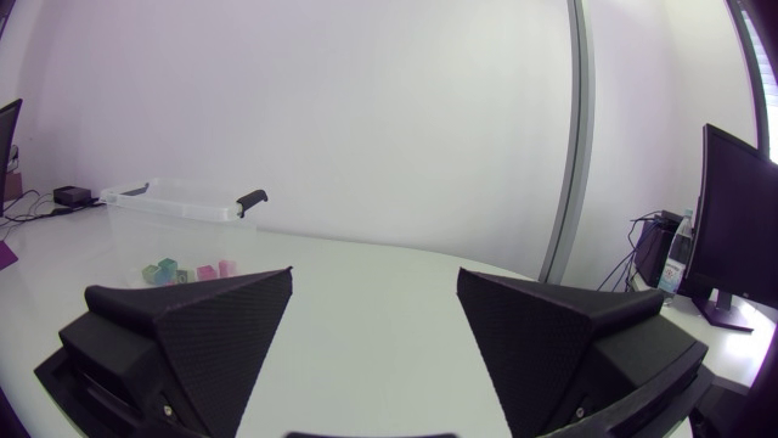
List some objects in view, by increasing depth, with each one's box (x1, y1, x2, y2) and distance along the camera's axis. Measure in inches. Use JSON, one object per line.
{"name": "clear plastic bin", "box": [101, 179, 267, 287], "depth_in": 12.3}
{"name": "green block", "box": [158, 258, 177, 282], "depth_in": 12.9}
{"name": "green block", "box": [142, 265, 165, 286], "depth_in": 13.0}
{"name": "green block", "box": [175, 269, 197, 283], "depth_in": 13.1}
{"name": "pink block", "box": [197, 265, 218, 281], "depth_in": 13.1}
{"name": "pink block", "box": [219, 260, 237, 279], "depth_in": 13.6}

